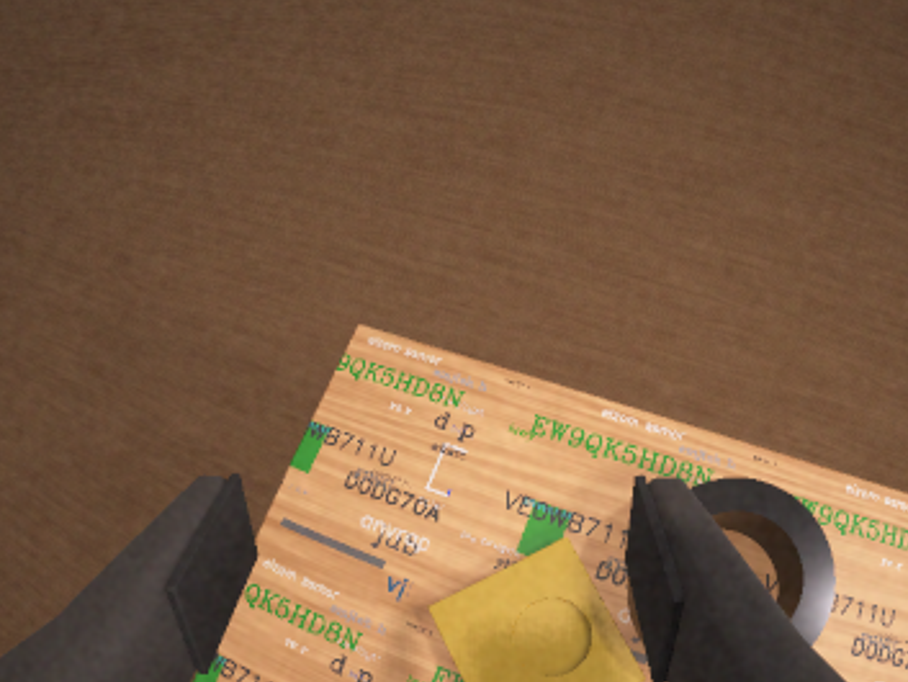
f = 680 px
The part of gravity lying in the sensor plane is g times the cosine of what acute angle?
61 degrees

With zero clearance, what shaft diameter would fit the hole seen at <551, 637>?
4.6 cm

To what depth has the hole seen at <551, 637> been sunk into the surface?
0.4 cm

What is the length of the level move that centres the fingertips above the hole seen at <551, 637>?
1.6 cm

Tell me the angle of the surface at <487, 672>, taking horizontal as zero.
0 degrees

